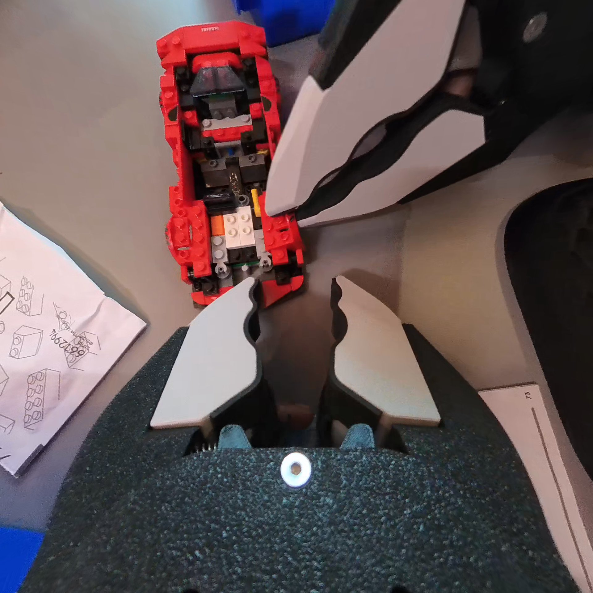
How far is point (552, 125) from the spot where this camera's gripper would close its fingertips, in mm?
209

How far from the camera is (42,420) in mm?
129

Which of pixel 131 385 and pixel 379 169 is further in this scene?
pixel 379 169

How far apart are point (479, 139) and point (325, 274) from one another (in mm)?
90

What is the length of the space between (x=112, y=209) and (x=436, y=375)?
196 mm

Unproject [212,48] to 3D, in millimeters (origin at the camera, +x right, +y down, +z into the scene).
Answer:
(-48, -143, 144)

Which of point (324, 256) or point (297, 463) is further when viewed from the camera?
point (324, 256)

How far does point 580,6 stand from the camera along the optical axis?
7.1 cm

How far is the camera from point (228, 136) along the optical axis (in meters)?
0.145

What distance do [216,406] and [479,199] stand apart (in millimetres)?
190

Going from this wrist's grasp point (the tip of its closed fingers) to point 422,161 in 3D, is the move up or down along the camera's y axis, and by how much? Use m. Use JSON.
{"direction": "up", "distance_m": 0.048}

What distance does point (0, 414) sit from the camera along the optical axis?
0.128 metres

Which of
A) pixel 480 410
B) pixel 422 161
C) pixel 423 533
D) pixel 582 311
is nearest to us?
pixel 423 533

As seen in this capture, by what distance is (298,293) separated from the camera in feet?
0.480

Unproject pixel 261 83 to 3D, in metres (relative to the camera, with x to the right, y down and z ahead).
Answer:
(-0.020, -0.120, 0.141)

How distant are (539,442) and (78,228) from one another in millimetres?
286

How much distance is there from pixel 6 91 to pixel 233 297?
24.5 cm

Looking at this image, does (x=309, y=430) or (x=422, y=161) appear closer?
(x=422, y=161)

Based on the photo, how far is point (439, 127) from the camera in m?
0.095

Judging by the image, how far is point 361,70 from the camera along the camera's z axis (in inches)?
3.00

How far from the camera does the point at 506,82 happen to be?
0.285 feet

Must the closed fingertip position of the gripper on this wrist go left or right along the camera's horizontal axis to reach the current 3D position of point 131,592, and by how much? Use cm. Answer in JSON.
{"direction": "left", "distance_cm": 2.4}

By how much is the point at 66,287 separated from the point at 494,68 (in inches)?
8.57

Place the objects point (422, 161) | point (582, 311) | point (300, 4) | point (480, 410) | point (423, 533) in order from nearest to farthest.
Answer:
1. point (423, 533)
2. point (480, 410)
3. point (422, 161)
4. point (582, 311)
5. point (300, 4)

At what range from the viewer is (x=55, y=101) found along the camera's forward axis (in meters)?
0.177

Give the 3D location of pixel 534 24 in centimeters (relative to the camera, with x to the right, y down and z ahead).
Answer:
(6.9, -7.9, 7.2)

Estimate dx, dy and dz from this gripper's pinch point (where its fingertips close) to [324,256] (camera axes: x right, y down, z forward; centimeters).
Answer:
(1.7, -1.6, 0.7)
